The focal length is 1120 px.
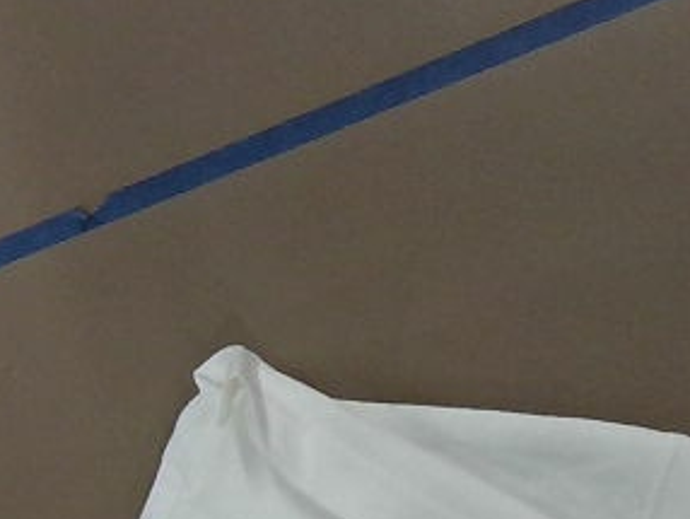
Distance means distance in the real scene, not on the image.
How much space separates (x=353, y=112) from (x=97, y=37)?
102mm

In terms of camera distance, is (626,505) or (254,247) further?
(254,247)

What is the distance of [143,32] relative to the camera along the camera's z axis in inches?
16.73

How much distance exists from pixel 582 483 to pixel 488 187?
4.12 inches

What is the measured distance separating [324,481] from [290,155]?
11.5 centimetres

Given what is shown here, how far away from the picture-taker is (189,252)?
0.410 meters

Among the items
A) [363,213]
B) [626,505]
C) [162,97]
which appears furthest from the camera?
[162,97]

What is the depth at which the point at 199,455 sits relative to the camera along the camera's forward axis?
396 mm

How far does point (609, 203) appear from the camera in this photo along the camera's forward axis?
366mm

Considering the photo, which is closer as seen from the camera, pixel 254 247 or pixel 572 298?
pixel 572 298

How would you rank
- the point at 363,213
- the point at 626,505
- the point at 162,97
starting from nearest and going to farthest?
1. the point at 626,505
2. the point at 363,213
3. the point at 162,97

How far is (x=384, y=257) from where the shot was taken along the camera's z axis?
388 mm

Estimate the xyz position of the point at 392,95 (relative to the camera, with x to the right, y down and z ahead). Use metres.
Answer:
(0.017, -0.056, 0.393)

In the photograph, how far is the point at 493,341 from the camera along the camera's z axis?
37.3cm

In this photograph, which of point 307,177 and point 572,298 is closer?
point 572,298

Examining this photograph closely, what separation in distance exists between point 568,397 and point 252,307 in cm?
11.6

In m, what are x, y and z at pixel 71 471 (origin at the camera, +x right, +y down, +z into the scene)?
(-0.099, 0.077, 0.414)

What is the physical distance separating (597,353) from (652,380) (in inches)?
0.80

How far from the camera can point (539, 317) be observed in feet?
1.211

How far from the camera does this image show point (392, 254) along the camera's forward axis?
38.7cm

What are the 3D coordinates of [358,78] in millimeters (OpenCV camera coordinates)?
(5, -62, 398)

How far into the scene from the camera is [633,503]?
13.73 inches

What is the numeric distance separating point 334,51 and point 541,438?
0.500ft
